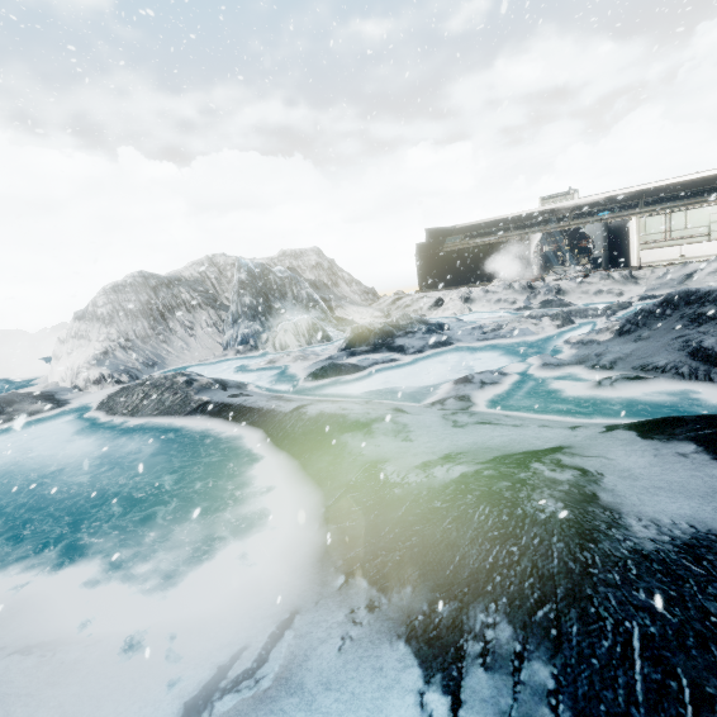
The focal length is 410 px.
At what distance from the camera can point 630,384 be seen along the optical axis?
8.57 meters

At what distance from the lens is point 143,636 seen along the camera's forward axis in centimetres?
413

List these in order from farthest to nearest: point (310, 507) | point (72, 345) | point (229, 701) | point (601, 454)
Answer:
point (72, 345), point (310, 507), point (601, 454), point (229, 701)

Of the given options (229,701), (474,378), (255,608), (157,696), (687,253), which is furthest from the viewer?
(687,253)

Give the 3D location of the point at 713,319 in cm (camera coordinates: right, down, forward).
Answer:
(811, -89, 933)

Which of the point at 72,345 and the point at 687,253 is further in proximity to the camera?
the point at 687,253

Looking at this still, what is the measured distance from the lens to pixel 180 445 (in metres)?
9.70

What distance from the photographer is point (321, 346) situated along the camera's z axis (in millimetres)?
20056

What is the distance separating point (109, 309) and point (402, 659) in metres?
22.7

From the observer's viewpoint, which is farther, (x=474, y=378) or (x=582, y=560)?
(x=474, y=378)

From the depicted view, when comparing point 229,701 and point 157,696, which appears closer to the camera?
point 229,701

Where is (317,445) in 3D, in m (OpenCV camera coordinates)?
(-0.76, 1.59, 7.49)

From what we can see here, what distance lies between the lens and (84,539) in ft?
20.7

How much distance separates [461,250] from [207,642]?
94.2 ft

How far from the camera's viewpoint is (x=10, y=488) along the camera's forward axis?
29.0ft

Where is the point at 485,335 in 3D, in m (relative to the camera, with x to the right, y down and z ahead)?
(4.80, -0.90, 15.34)

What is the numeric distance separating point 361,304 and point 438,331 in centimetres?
1322

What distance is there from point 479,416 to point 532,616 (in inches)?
181

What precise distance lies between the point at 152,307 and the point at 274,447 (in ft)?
59.4

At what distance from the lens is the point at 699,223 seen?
20881 mm

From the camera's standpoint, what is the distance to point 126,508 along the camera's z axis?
715cm

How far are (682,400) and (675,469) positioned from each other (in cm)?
422

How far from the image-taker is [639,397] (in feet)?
26.8
